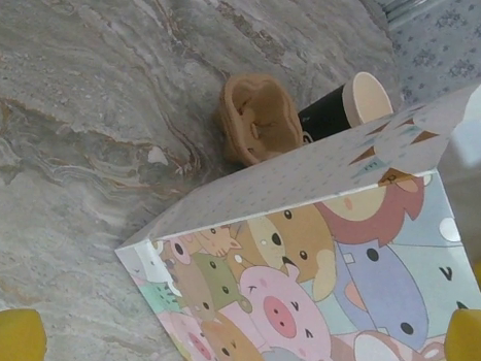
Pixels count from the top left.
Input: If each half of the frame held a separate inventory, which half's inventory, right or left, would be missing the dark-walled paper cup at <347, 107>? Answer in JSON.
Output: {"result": "left"}
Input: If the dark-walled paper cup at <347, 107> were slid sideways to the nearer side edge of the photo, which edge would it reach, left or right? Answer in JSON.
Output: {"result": "right"}
